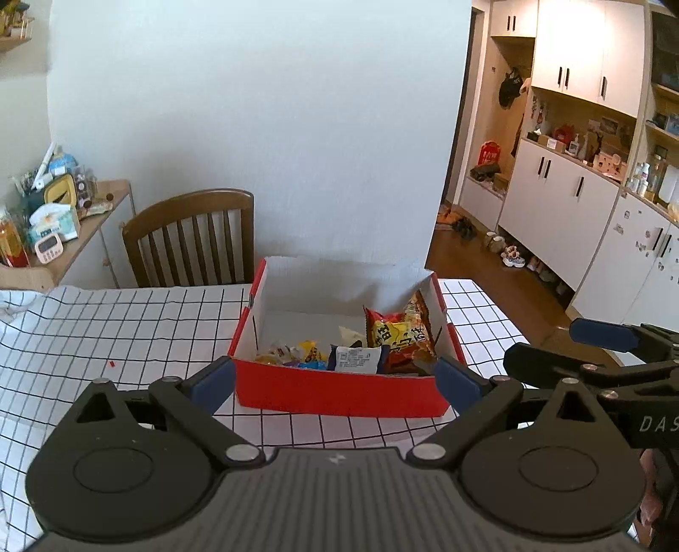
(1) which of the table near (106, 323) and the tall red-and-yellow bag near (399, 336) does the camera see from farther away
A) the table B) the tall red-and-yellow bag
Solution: A
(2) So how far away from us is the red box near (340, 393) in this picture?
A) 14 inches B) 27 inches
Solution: A
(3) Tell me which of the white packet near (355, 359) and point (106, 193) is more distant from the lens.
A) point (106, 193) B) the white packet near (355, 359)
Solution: A
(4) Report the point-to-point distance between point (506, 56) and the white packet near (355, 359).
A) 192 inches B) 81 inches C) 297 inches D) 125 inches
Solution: D
